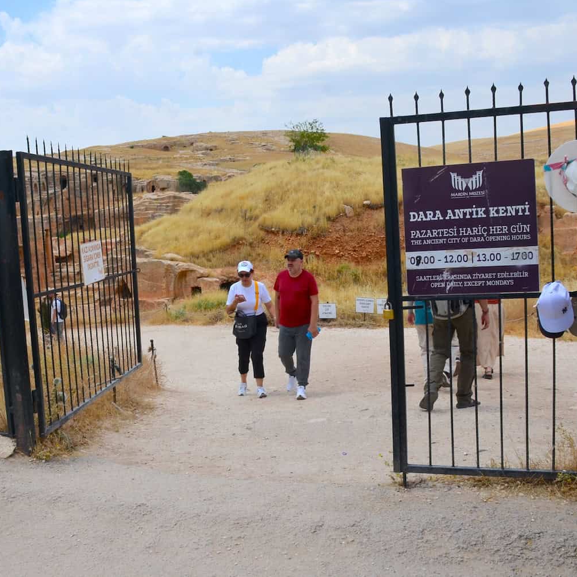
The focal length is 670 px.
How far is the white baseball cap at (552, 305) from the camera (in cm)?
407.0
